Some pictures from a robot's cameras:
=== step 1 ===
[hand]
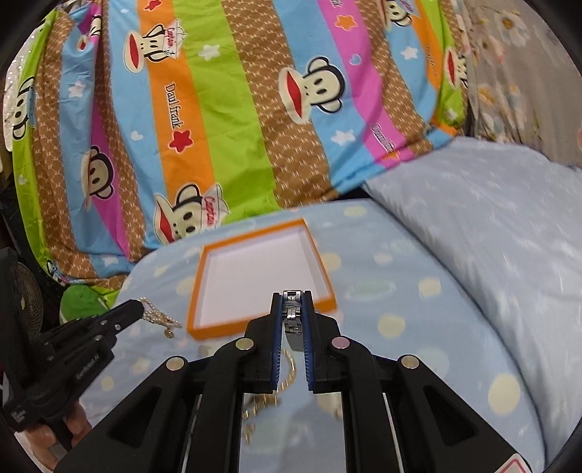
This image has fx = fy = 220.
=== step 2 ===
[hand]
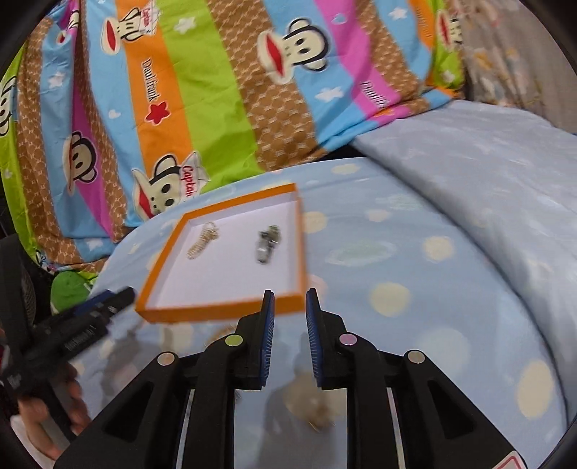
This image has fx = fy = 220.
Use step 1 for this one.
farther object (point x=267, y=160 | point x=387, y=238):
point x=267, y=160
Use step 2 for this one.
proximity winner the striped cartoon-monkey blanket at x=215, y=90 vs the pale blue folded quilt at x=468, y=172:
pale blue folded quilt
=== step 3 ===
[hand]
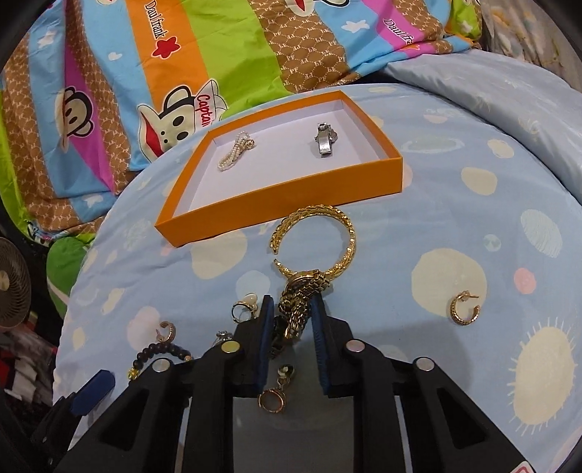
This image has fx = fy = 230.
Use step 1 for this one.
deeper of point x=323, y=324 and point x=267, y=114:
point x=267, y=114
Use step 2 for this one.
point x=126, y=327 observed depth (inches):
9.4
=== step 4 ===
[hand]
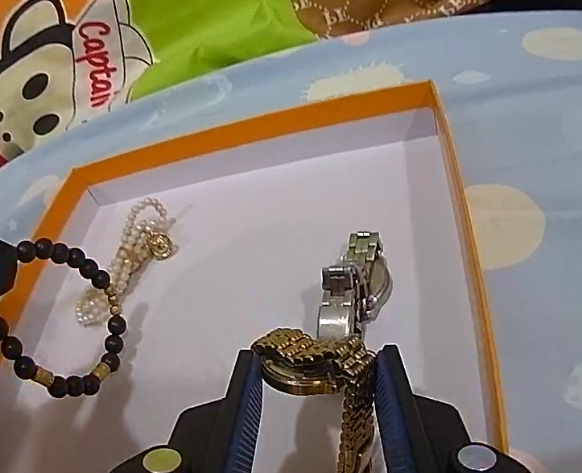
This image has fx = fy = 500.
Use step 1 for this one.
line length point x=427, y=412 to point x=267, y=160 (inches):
22.7
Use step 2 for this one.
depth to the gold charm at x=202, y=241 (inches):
12.7
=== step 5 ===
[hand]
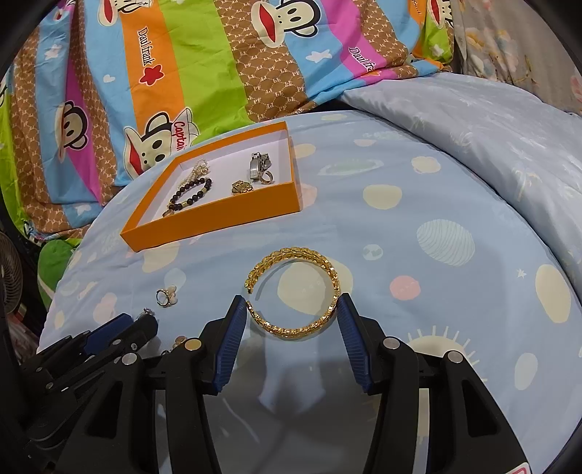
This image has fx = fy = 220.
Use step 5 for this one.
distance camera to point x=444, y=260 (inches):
5.2
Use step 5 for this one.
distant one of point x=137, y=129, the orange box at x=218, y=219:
point x=137, y=129
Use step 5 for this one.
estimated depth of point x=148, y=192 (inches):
10.6
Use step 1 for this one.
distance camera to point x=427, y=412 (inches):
1.6
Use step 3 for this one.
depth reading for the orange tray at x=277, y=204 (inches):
6.6
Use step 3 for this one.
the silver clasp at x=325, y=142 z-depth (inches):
8.5
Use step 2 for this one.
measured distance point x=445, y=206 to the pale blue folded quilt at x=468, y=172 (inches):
3.1
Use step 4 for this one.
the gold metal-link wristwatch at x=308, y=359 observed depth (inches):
4.5
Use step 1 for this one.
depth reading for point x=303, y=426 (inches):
6.9
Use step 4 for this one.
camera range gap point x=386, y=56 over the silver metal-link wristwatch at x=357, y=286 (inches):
5.5
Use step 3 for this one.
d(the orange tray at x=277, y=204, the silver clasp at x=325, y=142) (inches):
3.8
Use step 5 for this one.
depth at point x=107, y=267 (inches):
8.9
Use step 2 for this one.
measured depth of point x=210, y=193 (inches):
17.8
